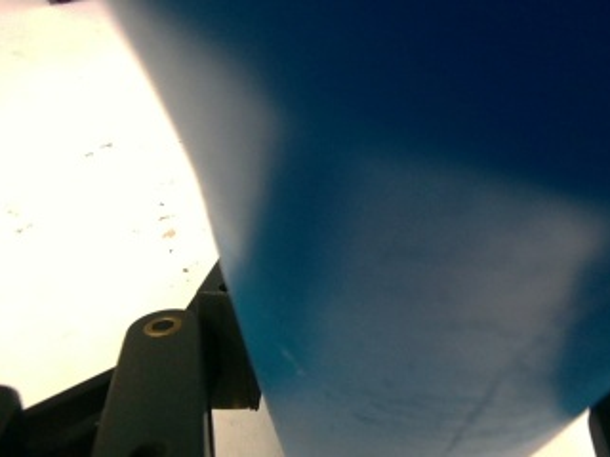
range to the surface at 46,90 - 27.1cm
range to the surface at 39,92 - 27.0cm
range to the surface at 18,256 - 19.6cm
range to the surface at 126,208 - 21.0cm
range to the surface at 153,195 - 21.4cm
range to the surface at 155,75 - 26.2cm
